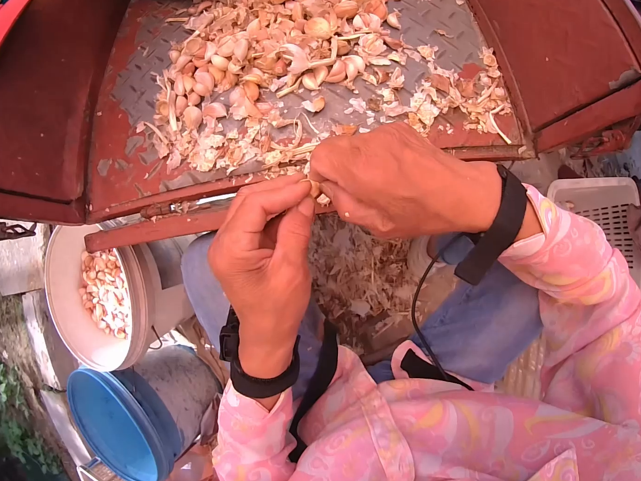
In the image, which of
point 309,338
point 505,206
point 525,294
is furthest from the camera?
point 309,338

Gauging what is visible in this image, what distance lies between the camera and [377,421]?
0.740 feet

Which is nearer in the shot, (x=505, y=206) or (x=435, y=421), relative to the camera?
(x=505, y=206)

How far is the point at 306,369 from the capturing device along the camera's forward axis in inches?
14.19

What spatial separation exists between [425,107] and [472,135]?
0.067 meters

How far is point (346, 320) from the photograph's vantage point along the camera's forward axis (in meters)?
0.671

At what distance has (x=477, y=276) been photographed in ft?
0.593

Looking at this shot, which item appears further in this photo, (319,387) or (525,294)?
(319,387)

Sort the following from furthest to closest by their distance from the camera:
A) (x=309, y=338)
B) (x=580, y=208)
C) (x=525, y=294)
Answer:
(x=580, y=208) → (x=309, y=338) → (x=525, y=294)

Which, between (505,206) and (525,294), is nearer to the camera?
(505,206)

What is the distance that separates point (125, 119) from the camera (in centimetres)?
31.7

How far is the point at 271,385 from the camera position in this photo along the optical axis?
0.202 m

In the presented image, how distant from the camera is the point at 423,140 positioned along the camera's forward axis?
178mm

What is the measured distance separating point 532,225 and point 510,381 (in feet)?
2.095

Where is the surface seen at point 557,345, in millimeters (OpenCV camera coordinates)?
(227, 103, 191)

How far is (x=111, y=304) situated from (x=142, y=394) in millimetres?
228

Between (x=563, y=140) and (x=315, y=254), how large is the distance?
0.554 metres

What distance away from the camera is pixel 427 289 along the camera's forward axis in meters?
0.686

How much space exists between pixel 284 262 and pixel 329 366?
0.862 ft

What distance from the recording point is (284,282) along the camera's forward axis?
17.3cm

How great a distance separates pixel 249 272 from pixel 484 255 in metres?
0.155

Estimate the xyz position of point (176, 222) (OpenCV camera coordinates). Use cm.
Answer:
(-16.7, -2.0, 30.3)

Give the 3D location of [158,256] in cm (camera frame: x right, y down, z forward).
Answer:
(-32.2, 3.3, 50.5)
